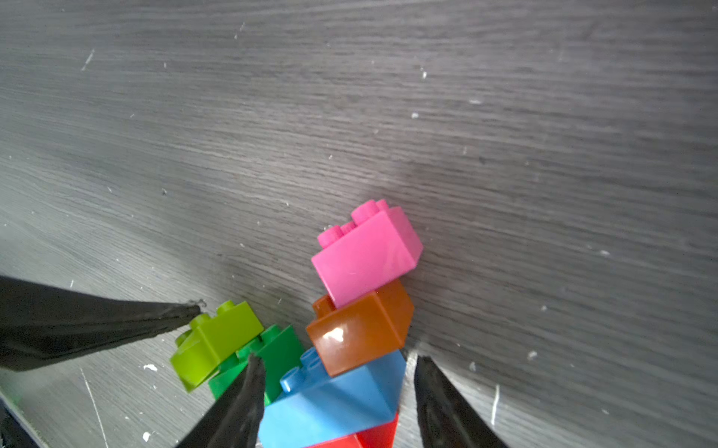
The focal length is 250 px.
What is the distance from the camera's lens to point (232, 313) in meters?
0.13

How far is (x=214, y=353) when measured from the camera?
0.370ft

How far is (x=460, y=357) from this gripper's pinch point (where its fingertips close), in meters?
0.05

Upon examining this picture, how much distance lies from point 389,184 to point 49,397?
1.402 feet

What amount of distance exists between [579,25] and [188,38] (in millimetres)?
180

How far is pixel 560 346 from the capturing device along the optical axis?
0.292 feet

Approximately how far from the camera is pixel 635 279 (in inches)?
3.13

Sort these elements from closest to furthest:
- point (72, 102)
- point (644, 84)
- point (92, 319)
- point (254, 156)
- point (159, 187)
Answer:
point (644, 84), point (92, 319), point (254, 156), point (159, 187), point (72, 102)

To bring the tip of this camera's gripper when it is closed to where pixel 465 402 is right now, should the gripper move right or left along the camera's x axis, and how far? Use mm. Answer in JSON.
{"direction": "right", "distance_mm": 33}

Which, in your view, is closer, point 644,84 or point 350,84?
point 644,84

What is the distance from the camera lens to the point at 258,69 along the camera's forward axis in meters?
0.13

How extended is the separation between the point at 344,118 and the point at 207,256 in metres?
0.11

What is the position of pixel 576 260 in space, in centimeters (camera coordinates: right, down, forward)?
(7.8, 1.1, 8.5)

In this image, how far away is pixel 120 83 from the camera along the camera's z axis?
17.1 cm

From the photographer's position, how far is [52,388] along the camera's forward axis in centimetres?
26.9

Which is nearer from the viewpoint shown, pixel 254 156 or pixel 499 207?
pixel 499 207

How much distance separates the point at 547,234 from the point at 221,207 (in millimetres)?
154

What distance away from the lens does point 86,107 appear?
0.19m

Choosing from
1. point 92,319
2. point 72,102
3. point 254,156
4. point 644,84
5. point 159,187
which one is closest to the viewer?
point 644,84

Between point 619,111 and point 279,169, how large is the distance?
129 mm

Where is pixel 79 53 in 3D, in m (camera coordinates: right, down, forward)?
(-0.199, -0.120, 0.187)

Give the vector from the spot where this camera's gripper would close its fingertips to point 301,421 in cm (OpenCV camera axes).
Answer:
(-1.7, 1.9, 0.0)

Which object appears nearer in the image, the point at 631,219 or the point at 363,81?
the point at 631,219

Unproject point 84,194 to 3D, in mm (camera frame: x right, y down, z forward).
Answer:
(-211, -24, 202)

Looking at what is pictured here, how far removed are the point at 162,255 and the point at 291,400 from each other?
0.443 feet

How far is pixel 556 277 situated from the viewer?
0.09m

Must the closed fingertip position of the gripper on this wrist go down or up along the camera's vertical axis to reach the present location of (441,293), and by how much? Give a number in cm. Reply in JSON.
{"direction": "up", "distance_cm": 2.5}
